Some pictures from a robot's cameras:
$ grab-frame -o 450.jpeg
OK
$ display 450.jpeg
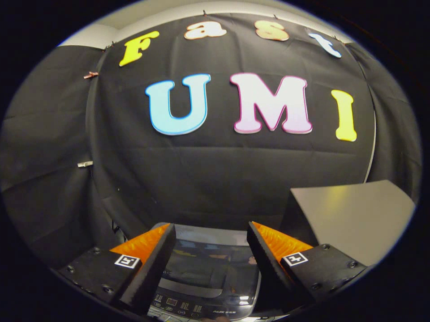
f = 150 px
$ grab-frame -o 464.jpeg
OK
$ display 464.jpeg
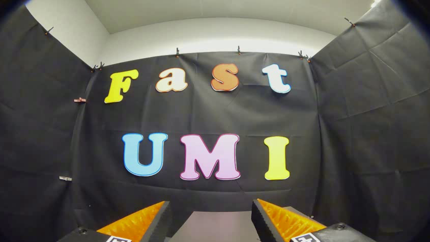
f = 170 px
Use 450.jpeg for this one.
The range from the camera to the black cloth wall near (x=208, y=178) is 66cm.
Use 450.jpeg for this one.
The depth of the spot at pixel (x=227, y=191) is 66cm.
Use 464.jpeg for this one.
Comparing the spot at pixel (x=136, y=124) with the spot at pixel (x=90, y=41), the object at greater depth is the spot at pixel (x=90, y=41).
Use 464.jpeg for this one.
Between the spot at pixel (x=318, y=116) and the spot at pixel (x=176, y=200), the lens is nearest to the spot at pixel (x=176, y=200).
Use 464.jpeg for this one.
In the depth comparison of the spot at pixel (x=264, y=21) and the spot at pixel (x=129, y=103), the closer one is the spot at pixel (x=129, y=103).
